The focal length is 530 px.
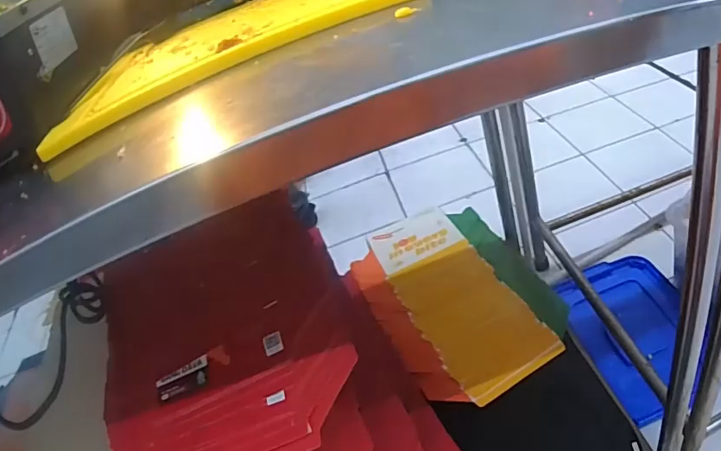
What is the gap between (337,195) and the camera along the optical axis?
183.4cm

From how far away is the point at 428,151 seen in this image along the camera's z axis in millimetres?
1866

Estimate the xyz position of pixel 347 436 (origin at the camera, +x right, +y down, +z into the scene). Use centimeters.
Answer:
(-2.3, 22.3, 53.8)

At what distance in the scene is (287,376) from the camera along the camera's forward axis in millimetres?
472

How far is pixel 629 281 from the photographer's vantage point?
1.13m

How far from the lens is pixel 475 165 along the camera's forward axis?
1.78 meters

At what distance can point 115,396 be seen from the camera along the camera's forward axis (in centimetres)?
51.5

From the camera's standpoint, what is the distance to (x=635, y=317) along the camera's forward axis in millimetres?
1085

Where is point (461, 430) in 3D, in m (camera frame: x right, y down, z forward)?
(0.158, 0.353, 0.853)

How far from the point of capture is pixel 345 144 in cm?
26.7

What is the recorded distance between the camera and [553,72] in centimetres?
25.3
